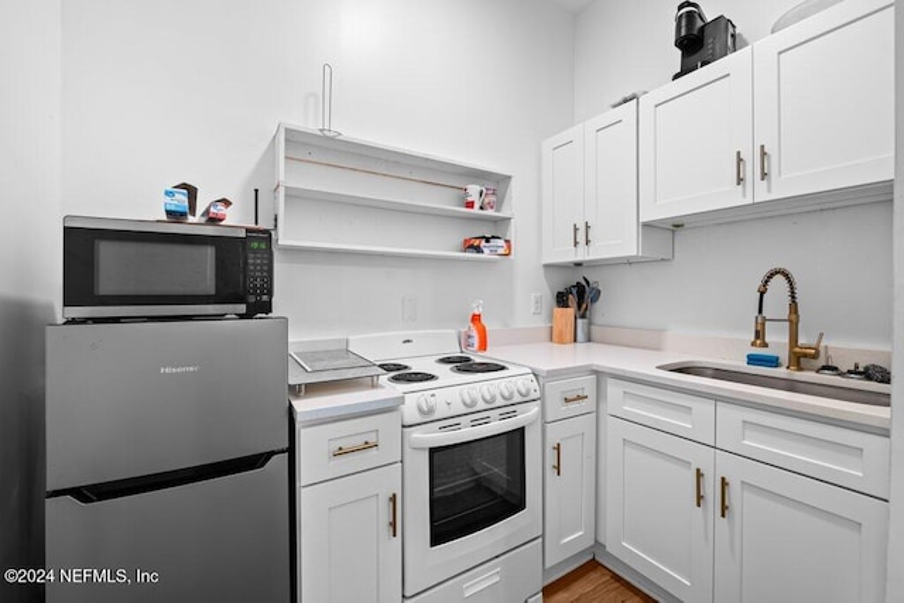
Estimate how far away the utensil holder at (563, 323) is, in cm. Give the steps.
Opposite edges: (564, 307), (563, 344)
Real span ≈ 23.4 cm
Apparent span = √((564 - 563)² + (344 - 307)²) = 37 px
Focal length ≈ 390 px
Depth = focal length · real span / apparent span = 390 · 23.4 / 37 = 246.6 cm
